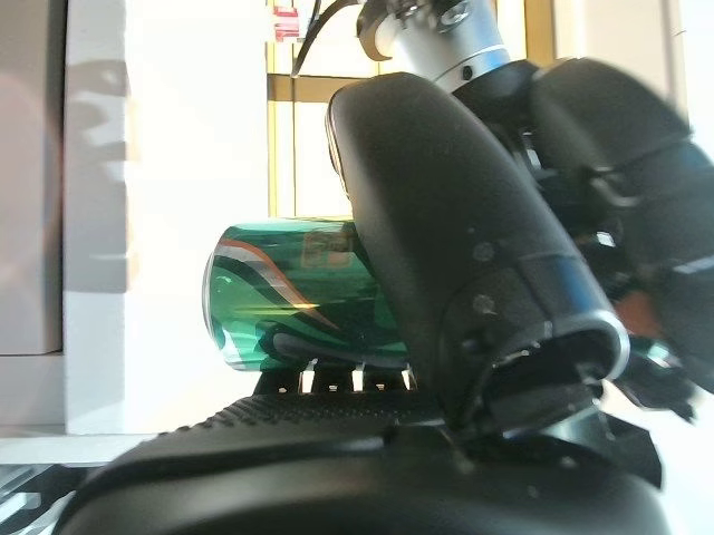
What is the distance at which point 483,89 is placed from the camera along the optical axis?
0.505 ft

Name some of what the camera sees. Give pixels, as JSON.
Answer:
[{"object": "can", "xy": [280, 289]}]

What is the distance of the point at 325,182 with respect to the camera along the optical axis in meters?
0.880

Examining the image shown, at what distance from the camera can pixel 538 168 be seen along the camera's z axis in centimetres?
15.3
